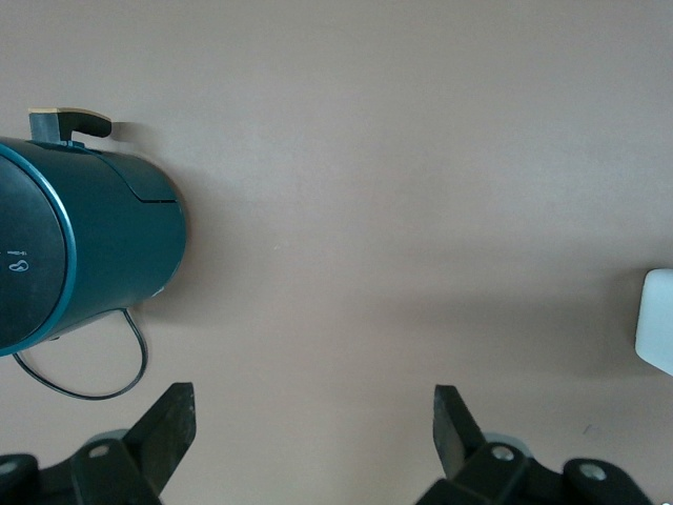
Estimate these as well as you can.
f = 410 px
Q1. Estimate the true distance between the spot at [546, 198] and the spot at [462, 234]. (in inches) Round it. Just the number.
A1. 5

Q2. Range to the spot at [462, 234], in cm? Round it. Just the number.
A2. 61

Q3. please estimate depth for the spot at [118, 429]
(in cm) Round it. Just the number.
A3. 67

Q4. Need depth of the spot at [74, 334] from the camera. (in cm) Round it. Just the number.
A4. 65

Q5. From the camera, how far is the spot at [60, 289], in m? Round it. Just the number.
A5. 0.38

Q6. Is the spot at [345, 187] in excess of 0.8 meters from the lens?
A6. No

